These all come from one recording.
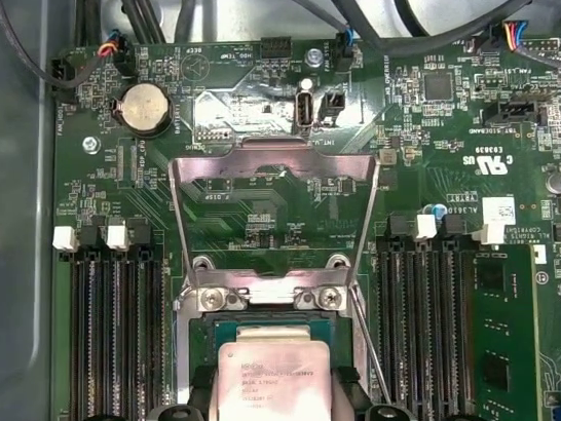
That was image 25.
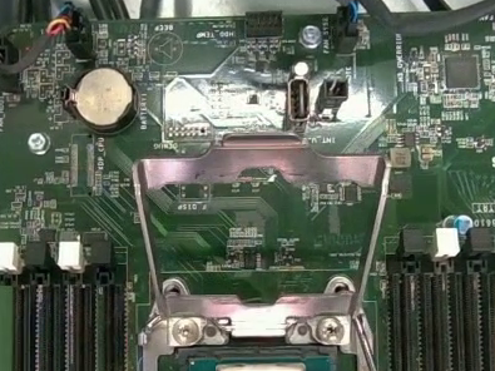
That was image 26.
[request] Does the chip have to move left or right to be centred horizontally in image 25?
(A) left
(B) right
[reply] A
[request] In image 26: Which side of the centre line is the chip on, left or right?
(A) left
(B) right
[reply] B
